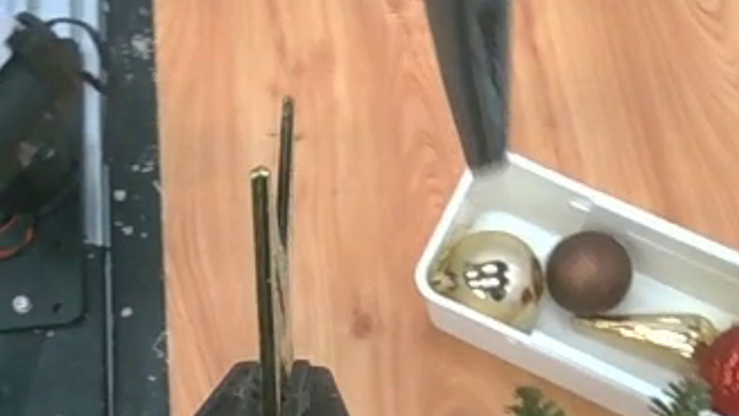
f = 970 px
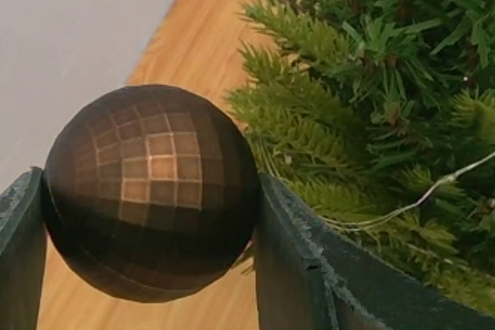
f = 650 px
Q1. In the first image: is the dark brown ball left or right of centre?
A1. right

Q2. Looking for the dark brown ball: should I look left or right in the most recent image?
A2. left

